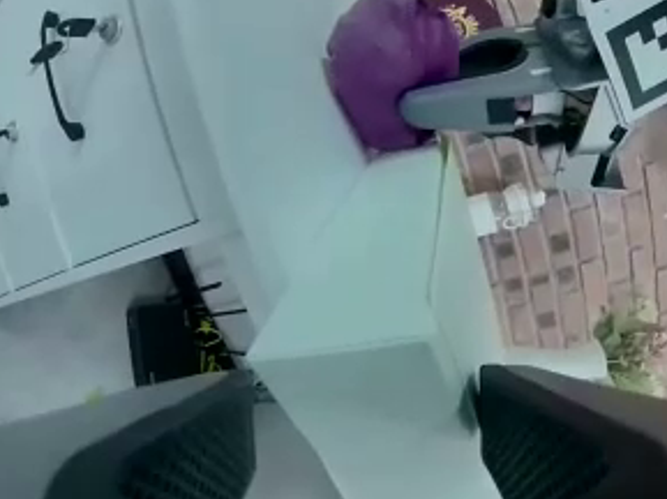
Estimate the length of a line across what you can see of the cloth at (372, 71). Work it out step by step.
True span ≈ 8.9 cm
Opposite edges: (326, 71), (458, 71)
Span in the image = 458 − 326 = 132 px
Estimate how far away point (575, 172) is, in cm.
22.4
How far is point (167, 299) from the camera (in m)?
0.846
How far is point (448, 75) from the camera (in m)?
0.220
